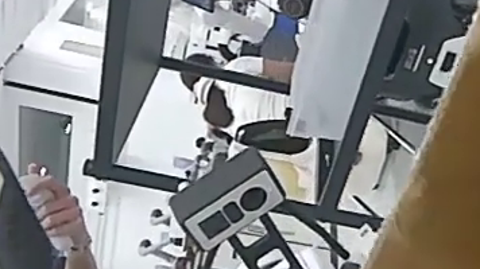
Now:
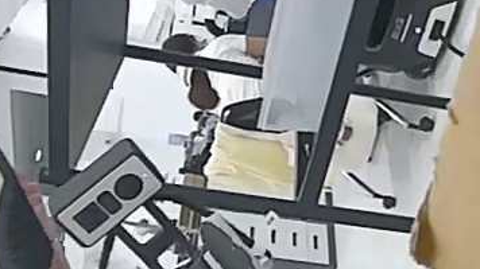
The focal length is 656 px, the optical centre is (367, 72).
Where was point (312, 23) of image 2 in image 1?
[341, 42]
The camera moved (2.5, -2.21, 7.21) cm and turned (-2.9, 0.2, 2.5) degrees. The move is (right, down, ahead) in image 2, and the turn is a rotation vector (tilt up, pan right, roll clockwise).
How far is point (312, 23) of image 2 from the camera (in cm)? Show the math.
Same point in image 1: (341, 42)
Lens distortion: small
Corrected for the turn = (341, 42) rotated by (2.9, -0.2, -2.5) degrees = (337, 10)
Shift in x = 337 - 312 = 25 px
Pixels from centre = 337 - 367 = -30 px
Depth = (focal length · move right - pixels from centre · move ahead) / shift = (656 · 2.5 - (-30) · 7.21) / 25 = (1640 - (-216.3)) / 25 = 1856.3 / 25 = 74.3 cm
